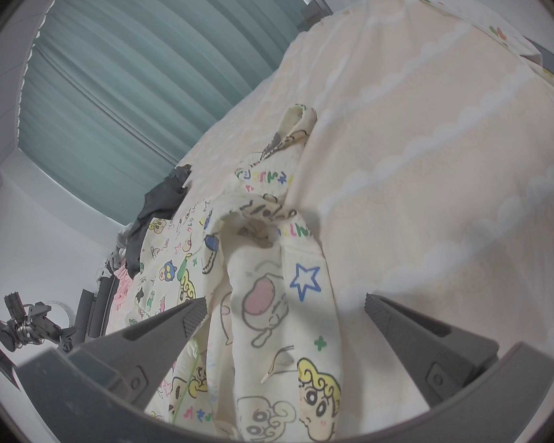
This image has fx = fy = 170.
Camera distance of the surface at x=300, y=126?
Depth: 6.1 in.
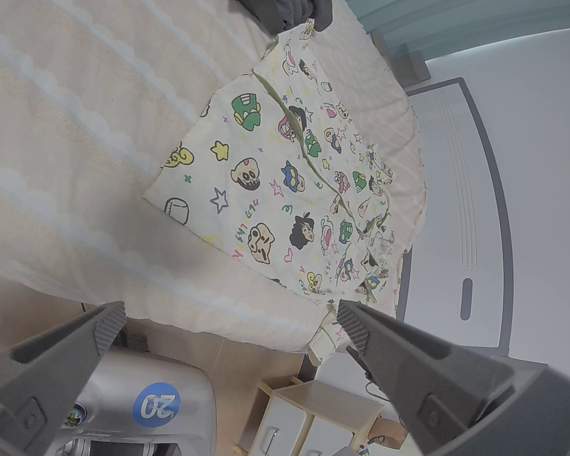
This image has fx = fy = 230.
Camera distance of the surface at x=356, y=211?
Depth: 19.3 in.
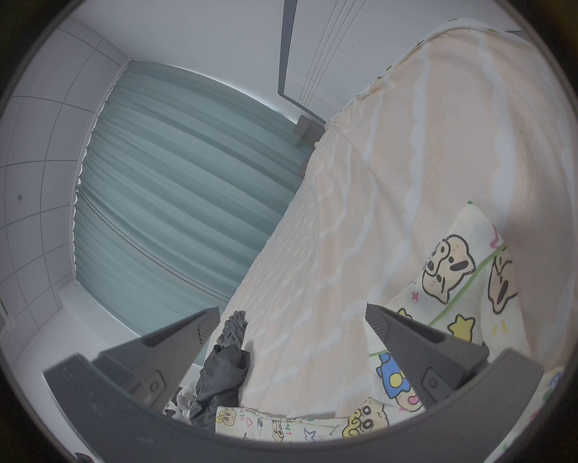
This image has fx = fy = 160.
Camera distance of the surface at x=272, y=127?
Depth: 45.3 in.
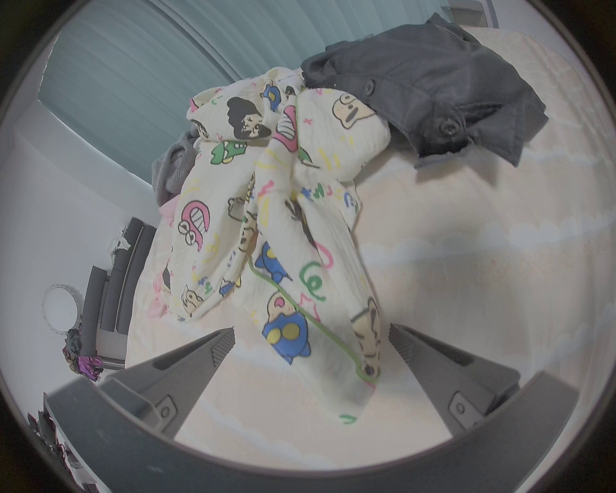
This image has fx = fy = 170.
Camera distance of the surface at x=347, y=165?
Depth: 4.2 in.
